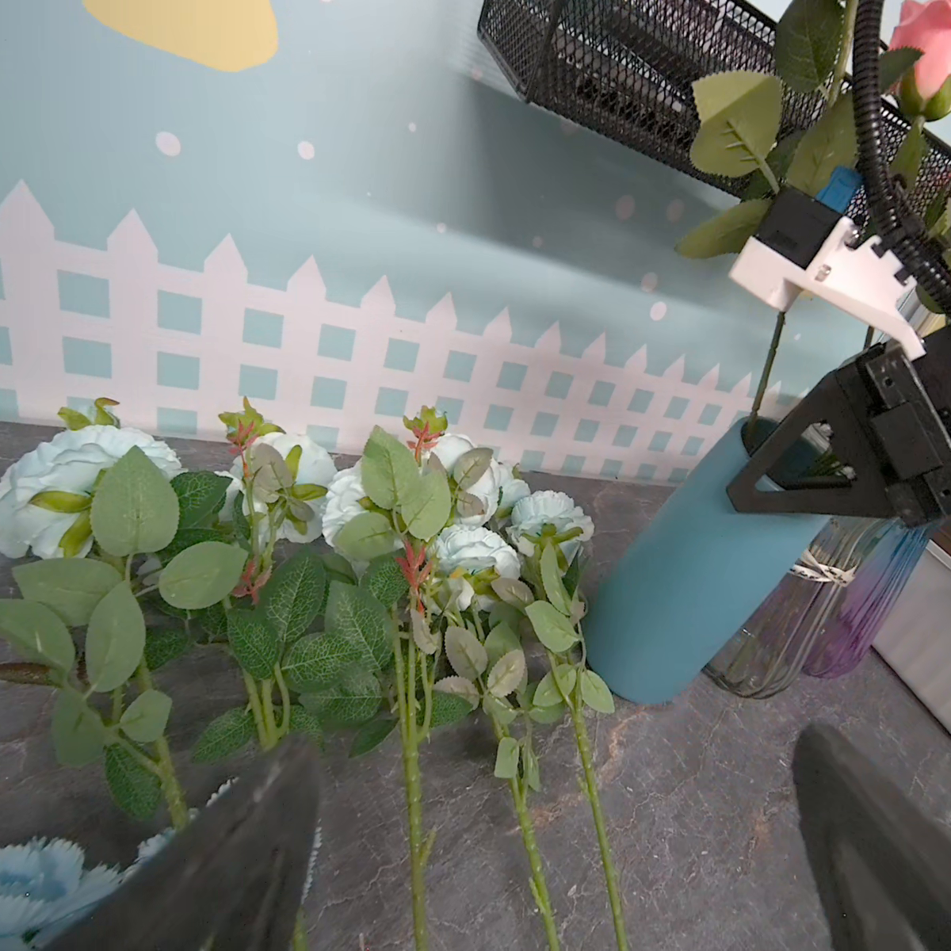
In my own camera frame, to point at the blue flower at pixel (32, 889) I have to go down.
I need to move sideways to line up with the blue flower at pixel (32, 889), and the move is 179mm left.
The left/right displacement of the green stem at pixel (582, 738) relative to the tool tip is 17mm right.
The forward offset of the blue flower at pixel (32, 889) from the gripper's fingertips along the approach axis is 38mm.
